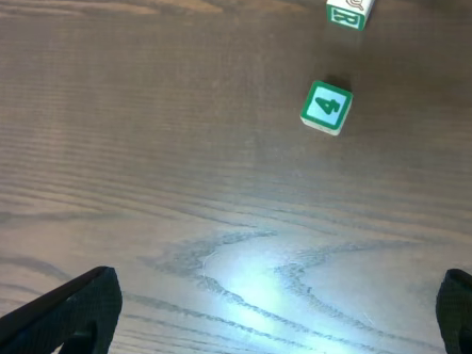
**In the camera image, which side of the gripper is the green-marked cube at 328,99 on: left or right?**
Right.

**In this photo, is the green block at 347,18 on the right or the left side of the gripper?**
Right.

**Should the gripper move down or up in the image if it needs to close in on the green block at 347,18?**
Up.

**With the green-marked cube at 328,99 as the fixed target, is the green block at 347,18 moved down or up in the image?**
Down.

